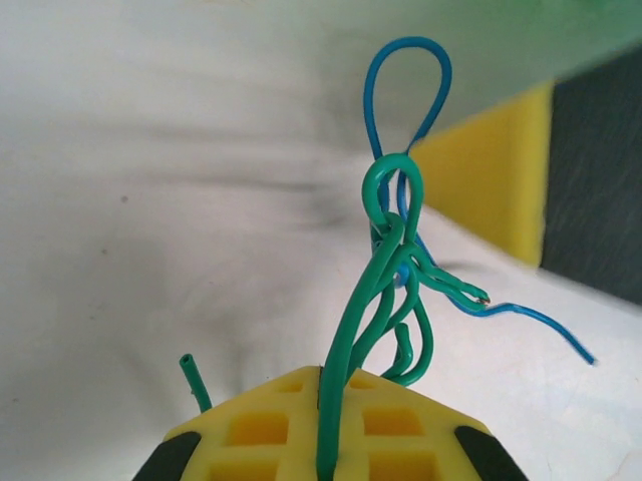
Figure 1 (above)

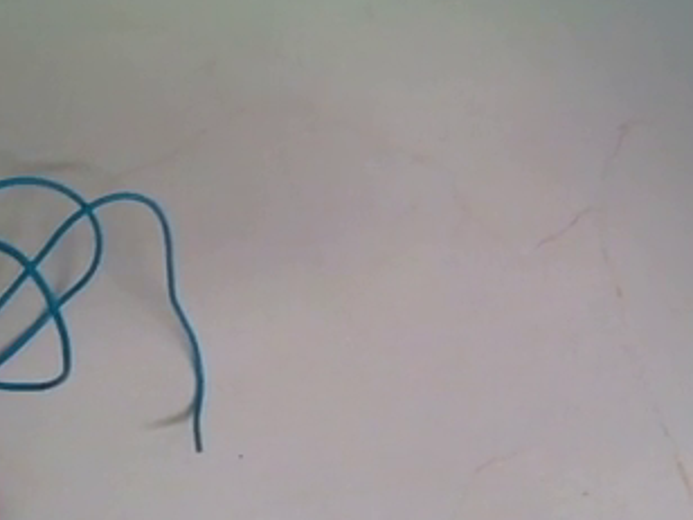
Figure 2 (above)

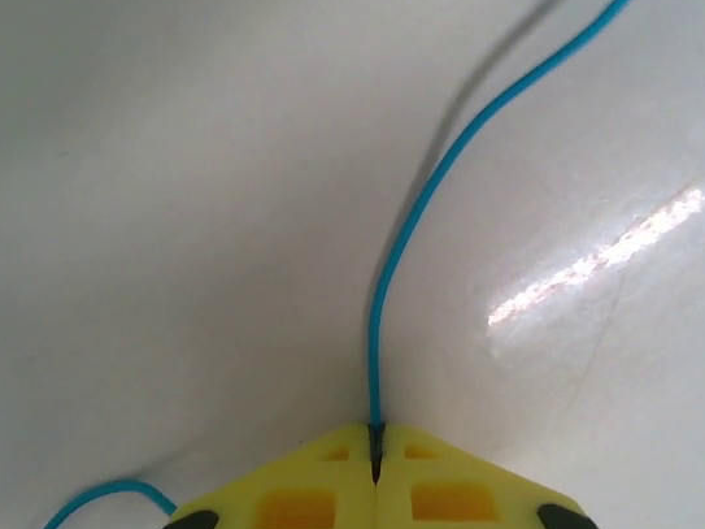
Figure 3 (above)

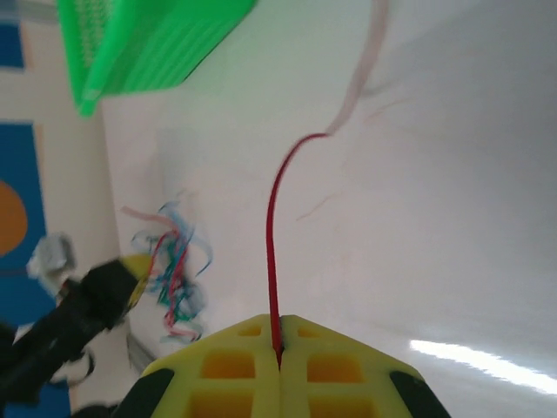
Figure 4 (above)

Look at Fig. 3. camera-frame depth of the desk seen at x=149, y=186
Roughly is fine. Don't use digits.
eight centimetres
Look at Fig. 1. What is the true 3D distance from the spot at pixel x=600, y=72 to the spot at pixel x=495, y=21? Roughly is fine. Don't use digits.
sixteen centimetres
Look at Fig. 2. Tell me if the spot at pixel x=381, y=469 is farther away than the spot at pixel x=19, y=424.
yes
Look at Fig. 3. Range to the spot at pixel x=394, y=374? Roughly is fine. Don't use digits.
nine centimetres
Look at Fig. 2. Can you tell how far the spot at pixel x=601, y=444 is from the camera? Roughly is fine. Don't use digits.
thirty-four centimetres
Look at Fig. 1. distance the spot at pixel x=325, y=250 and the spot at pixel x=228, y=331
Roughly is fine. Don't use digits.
four centimetres
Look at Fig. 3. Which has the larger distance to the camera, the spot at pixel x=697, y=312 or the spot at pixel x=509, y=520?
the spot at pixel x=697, y=312
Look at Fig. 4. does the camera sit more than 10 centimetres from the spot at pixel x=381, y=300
yes
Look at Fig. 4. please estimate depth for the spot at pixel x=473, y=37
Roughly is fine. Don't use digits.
thirteen centimetres
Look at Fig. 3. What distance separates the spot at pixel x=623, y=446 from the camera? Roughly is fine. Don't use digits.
ten centimetres
